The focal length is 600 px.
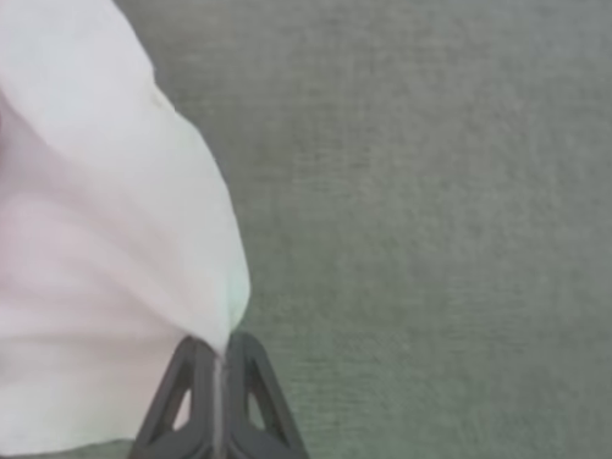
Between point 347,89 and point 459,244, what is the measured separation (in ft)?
0.199

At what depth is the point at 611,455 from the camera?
0.187m

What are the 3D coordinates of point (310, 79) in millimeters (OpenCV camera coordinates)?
(1, -49, 201)

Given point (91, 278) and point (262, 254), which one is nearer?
point (91, 278)

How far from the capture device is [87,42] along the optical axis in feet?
0.387

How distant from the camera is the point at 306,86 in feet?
0.656

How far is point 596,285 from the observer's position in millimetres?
199

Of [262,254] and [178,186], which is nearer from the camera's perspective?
[178,186]

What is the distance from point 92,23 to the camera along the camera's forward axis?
0.391ft

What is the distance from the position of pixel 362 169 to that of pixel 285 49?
0.047 m

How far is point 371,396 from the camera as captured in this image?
17.8 cm

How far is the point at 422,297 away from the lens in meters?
0.188

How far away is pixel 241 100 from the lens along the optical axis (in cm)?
19.4

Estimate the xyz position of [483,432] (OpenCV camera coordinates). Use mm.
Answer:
(50, 59, 182)

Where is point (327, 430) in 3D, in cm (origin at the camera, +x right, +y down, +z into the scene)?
(0.6, 5.8, 17.4)

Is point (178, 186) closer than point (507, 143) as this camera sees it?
Yes

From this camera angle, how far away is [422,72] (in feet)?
0.681

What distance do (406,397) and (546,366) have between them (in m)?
0.043

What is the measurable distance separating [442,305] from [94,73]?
122mm

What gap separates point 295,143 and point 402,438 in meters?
0.094

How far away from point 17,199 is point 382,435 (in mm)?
119
